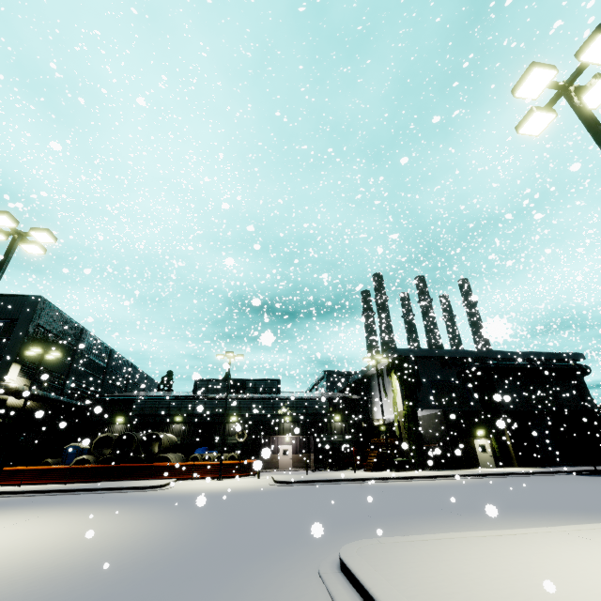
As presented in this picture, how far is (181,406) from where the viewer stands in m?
34.0

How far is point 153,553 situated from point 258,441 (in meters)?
28.3

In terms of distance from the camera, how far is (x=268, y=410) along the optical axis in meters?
35.1

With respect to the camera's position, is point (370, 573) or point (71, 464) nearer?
point (370, 573)

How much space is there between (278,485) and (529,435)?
25091mm

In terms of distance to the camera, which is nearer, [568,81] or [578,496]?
[568,81]

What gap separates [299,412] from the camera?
35469 mm

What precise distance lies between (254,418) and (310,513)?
24728 mm

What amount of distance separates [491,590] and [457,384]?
97.1 ft

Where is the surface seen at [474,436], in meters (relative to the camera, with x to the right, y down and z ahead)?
(16.26, 12.66, 28.05)

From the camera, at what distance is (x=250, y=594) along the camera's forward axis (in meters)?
4.79

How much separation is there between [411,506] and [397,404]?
58.1ft

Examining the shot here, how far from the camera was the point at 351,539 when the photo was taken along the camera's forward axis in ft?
25.0

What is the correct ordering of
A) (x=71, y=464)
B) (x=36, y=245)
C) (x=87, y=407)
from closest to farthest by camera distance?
1. (x=36, y=245)
2. (x=71, y=464)
3. (x=87, y=407)

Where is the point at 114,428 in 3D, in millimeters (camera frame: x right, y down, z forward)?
(-19811, 13623, 31938)

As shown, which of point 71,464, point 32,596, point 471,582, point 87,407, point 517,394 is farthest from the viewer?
point 87,407

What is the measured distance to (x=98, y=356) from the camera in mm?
38312

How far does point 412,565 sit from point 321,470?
2722 centimetres

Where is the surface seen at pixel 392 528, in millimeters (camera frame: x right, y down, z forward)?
(2662, 6554, 8648)

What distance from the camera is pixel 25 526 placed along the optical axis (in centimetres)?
995

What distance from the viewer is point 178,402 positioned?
112 ft

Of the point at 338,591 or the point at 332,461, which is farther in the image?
the point at 332,461

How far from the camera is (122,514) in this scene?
11648mm
